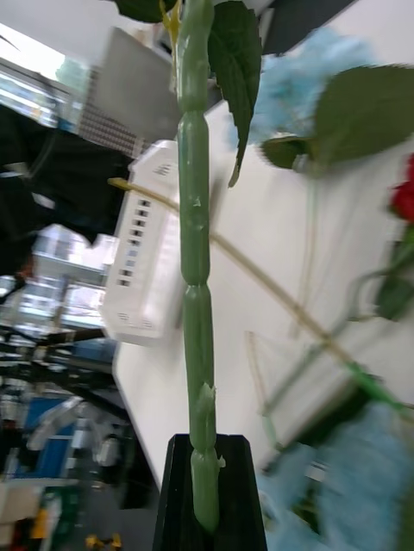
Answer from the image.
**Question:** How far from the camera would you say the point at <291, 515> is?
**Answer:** Maybe 18.8 cm.

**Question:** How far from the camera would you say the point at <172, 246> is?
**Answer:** Maybe 75.7 cm.

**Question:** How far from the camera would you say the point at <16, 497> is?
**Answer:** Maybe 387.2 cm.

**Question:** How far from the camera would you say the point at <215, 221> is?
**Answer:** Maybe 61.4 cm.

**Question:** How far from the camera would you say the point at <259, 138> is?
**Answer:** Maybe 35.9 cm.

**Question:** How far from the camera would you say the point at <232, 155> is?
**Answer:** Maybe 61.7 cm.

